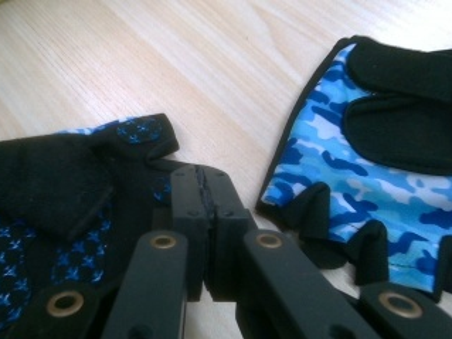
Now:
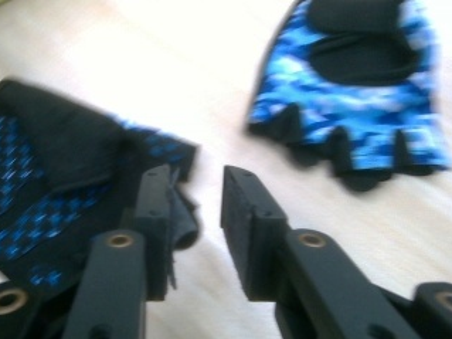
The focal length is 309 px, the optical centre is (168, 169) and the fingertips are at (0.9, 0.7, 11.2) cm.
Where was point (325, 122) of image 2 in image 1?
[357, 214]
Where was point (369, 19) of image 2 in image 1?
[429, 80]
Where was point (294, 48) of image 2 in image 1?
[328, 107]
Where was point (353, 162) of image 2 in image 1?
[390, 273]
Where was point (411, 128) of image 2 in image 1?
out of view
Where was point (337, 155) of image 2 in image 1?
[369, 260]
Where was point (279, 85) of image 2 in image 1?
[304, 156]
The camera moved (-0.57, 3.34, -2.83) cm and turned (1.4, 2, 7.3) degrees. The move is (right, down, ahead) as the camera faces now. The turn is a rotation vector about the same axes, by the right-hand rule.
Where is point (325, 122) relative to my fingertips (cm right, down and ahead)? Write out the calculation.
In image 1: (357, 214)
Lens distortion: small
With the camera's turn undone = (357, 214) rotated by (-1.4, -2, -7.3) degrees = (348, 197)
Disparity in y = 197 - 122 = 75 px
Pixels from centre = 197 - 169 = 28 px
Depth = (focal length * move down - pixels from centre * move ahead) / disparity = (309 * 3.34 - 28 * (-2.83)) / 75 = (1032.06 - (-79.24)) / 75 = 1111.3 / 75 = 14.8 cm
Right of the camera = (x - centre x) * depth / focal length = (325 - 168) * 14.8 / 309 = 7.5 cm
Down from the camera = (y - centre y) * depth / focal length = (122 - 169) * 14.8 / 309 = -2.3 cm
From the fingertips = (right, down, depth) - fingertips = (7.5, -2.3, 14.8) - (0.9, 0.7, 11.2) = (6.6, -3.0, 3.6) cm
Would the fingertips close on that exact spot? no
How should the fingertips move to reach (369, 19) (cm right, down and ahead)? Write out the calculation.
In image 1: (429, 80)
Lens distortion: small
With the camera's turn undone = (429, 80) rotated by (-1.4, -2, -7.3) degrees = (397, 60)
Disparity in y = 60 - 19 = 41 px
Pixels from centre = 60 - 169 = -109 px
Depth = (focal length * move down - pixels from centre * move ahead) / disparity = (309 * 3.34 - (-109) * (-2.83)) / 41 = (1032.06 - 308.47) / 41 = 723.59 / 41 = 17.6 cm
Right of the camera ~ 11.6 cm
Down from the camera ~ -8.7 cm
From the fingertips = (right, down, depth) - fingertips = (11.6, -8.7, 17.6) - (0.9, 0.7, 11.2) = (10.7, -9.4, 6.4) cm
Would the fingertips close on that exact spot? no
